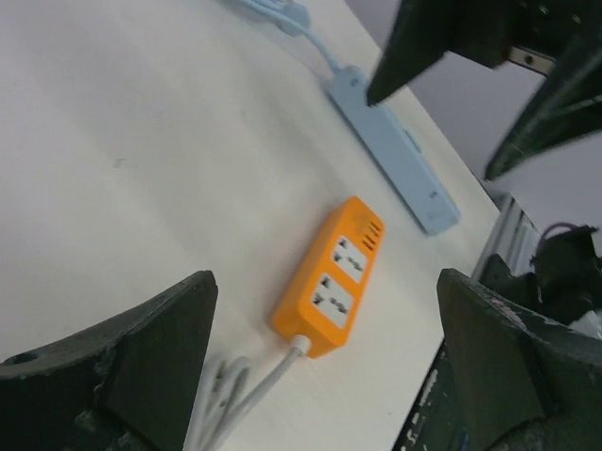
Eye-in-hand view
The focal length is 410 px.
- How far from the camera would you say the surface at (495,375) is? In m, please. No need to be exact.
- Somewhere near 0.09 meters.
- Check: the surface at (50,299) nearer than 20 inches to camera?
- yes
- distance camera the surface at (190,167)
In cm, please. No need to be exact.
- 33 centimeters, roughly.
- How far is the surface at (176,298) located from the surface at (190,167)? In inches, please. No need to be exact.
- Approximately 9 inches.
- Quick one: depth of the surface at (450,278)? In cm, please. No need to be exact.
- 13 centimeters, roughly.
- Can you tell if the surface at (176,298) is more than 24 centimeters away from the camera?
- no
